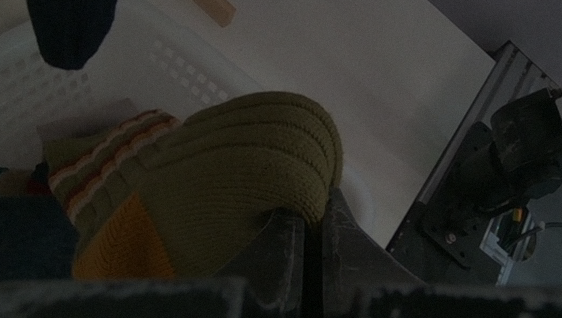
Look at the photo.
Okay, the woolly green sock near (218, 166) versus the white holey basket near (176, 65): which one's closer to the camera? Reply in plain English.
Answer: The nearer one is the woolly green sock.
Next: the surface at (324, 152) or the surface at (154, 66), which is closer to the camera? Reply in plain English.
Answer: The closer one is the surface at (324, 152).
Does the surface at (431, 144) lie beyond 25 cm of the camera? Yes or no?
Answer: Yes.
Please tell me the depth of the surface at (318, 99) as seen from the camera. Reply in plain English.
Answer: Around 51.0 cm.
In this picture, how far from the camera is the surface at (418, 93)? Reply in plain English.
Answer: About 57.7 cm from the camera.
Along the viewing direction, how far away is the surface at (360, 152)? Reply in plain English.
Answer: Roughly 49.7 cm from the viewpoint.
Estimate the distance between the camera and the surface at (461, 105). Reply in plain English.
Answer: The camera is 59.7 cm from the surface at (461, 105).
